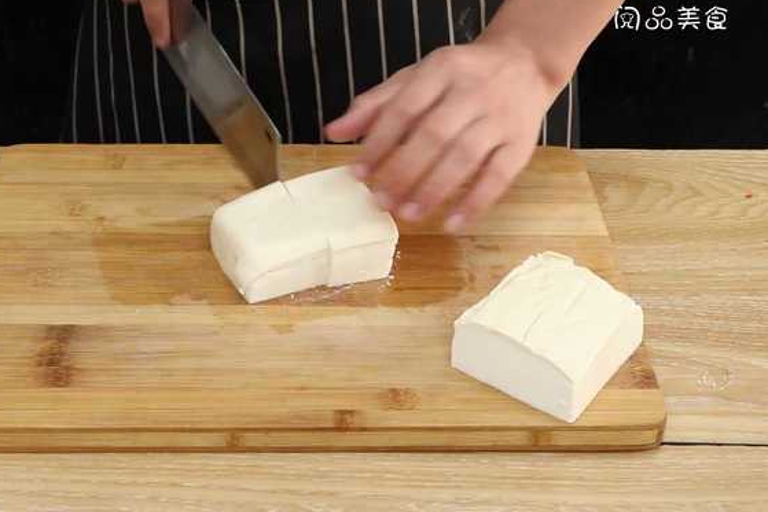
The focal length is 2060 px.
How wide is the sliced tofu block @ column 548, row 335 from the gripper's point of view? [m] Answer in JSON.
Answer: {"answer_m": 0.087}
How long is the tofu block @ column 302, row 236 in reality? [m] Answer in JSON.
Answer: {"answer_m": 0.105}
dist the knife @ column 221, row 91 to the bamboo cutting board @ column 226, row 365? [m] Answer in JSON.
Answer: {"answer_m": 0.195}
